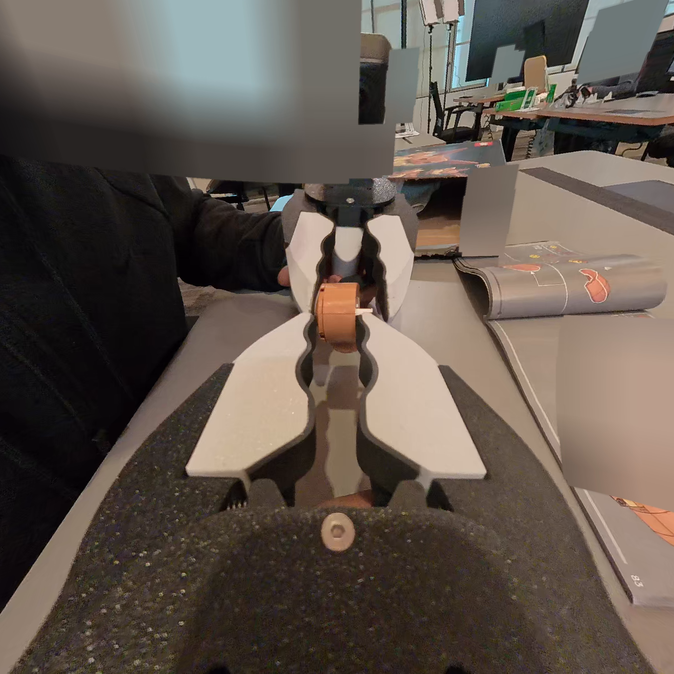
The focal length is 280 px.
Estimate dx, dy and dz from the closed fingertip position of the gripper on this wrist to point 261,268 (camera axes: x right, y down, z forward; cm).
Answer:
(-8.8, -7.1, 18.7)

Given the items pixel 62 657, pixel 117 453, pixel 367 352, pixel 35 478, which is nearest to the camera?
pixel 62 657

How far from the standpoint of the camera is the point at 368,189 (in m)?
0.223

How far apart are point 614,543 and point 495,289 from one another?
0.176 meters

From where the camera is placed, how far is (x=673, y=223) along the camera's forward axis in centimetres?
35.3

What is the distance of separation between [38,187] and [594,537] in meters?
0.370

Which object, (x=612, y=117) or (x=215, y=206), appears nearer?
(x=215, y=206)

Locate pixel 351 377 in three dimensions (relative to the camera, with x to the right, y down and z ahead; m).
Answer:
(0.012, 0.034, 0.236)

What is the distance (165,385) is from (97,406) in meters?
0.059

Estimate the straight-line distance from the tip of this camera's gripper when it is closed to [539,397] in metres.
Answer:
0.155

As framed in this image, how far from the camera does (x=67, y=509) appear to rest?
0.183 m

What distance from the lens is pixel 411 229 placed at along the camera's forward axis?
20.3cm

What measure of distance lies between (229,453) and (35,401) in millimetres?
180

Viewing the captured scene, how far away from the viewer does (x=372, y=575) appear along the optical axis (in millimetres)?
45

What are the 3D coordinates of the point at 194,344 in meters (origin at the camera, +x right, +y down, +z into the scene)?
(-0.152, 0.008, 0.302)

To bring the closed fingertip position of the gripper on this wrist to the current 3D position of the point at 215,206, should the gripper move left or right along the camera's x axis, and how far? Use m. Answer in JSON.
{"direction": "left", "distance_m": 0.153}

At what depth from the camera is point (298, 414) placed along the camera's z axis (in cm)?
7.6

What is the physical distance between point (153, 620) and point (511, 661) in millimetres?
49

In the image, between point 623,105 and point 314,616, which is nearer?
point 314,616

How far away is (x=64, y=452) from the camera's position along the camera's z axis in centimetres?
18.1

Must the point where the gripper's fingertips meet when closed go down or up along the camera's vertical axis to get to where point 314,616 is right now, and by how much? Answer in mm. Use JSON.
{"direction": "down", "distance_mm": 50}

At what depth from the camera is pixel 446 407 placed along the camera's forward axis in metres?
0.080

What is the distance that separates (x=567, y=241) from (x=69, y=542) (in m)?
0.543

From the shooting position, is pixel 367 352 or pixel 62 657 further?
pixel 367 352

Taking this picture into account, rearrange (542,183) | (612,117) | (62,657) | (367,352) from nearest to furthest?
(62,657), (367,352), (542,183), (612,117)

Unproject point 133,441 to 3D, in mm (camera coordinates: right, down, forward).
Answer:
(-156, 80, 216)

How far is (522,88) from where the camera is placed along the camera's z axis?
2.868 metres
